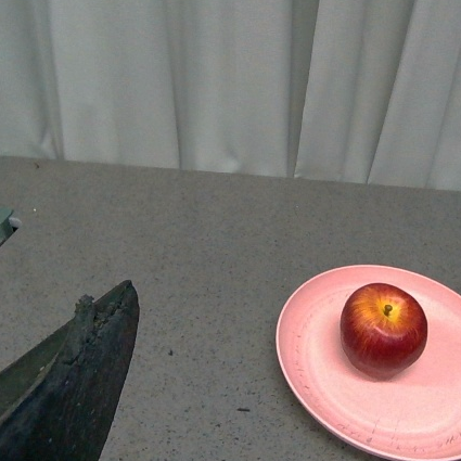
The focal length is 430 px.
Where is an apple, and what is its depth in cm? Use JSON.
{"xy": [384, 329], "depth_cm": 37.9}
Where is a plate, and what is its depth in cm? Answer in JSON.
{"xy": [406, 412], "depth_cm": 38.2}
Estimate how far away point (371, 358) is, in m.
0.381
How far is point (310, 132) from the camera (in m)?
0.707
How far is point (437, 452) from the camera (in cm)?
34.8
